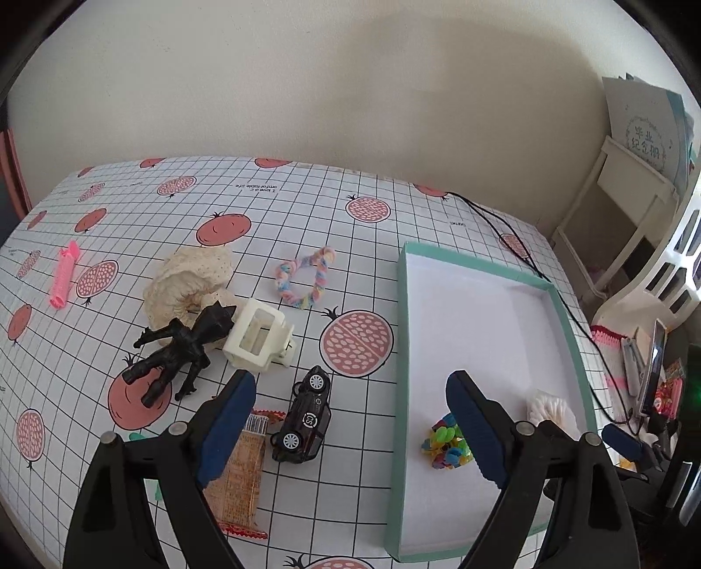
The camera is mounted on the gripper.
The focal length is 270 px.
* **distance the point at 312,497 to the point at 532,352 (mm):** 268
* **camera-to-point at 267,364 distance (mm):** 189
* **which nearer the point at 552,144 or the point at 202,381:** point at 202,381
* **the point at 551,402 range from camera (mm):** 182
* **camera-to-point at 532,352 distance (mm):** 252
